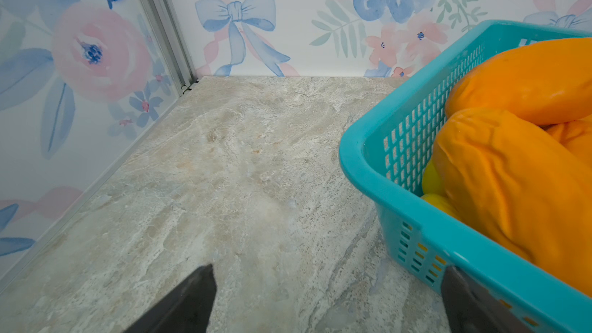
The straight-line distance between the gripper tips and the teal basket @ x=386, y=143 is 10.0 cm.
